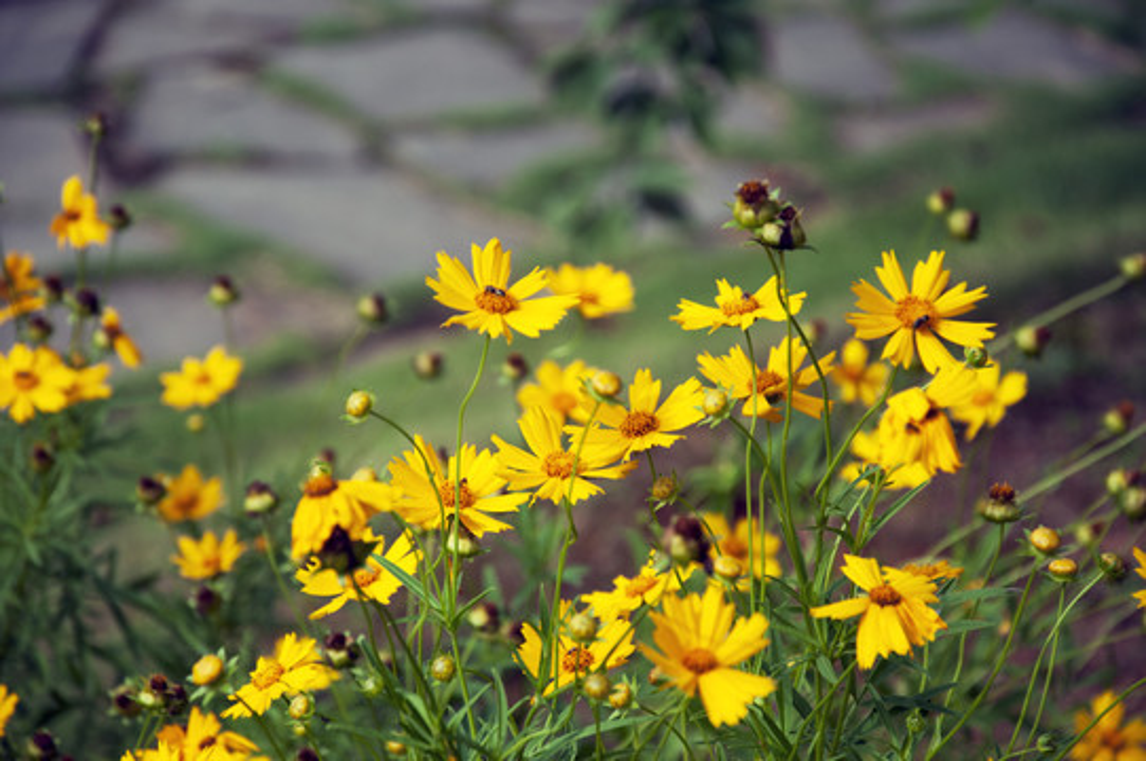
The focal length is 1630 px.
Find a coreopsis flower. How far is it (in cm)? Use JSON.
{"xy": [918, 313], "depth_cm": 56.1}
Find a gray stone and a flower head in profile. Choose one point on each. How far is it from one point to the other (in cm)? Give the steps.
Gray stone: at (343, 214), depth ≈ 141.4 cm
Flower head in profile: at (495, 294), depth ≈ 56.4 cm
Gap across the image ≈ 20.7 cm
Depth gap = 141.4 − 56.4 = 85.0 cm
Straight-line distance = √(gap across the image² + depth gap²) = √(20.7² + 85.0²) = 87.5 cm
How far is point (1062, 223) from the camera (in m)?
1.32
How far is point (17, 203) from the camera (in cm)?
134.6
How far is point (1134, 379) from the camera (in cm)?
110.6
